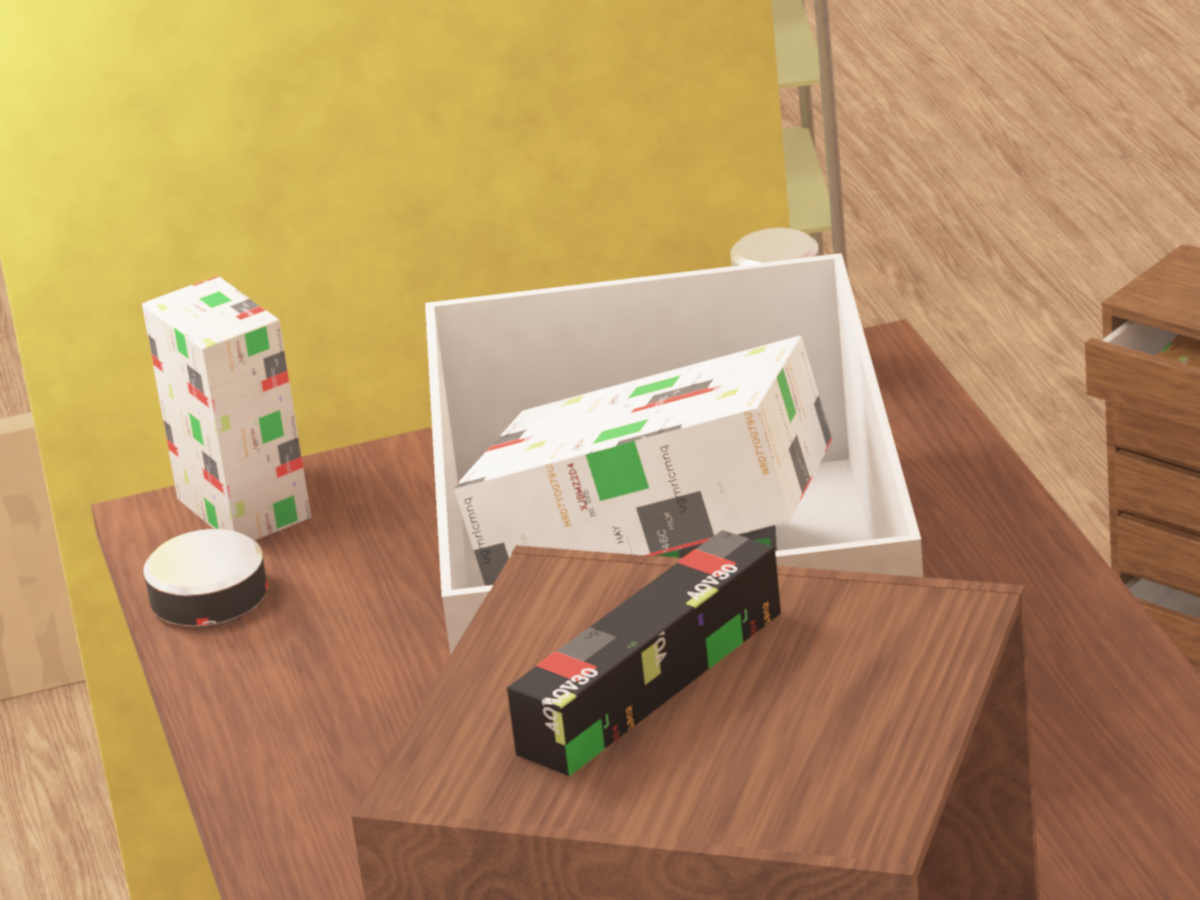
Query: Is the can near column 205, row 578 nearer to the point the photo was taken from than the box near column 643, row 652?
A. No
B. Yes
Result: A. No
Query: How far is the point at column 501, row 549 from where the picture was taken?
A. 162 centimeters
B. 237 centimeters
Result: B. 237 centimeters
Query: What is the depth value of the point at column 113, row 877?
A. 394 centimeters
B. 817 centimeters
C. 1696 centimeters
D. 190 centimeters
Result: A. 394 centimeters
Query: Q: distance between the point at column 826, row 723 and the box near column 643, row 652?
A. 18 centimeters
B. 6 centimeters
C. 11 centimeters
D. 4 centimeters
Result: C. 11 centimeters
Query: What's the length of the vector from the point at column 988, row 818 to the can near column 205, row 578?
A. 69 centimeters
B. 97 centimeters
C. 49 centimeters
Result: A. 69 centimeters
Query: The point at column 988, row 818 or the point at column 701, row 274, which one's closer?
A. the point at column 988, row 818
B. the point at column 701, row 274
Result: A. the point at column 988, row 818
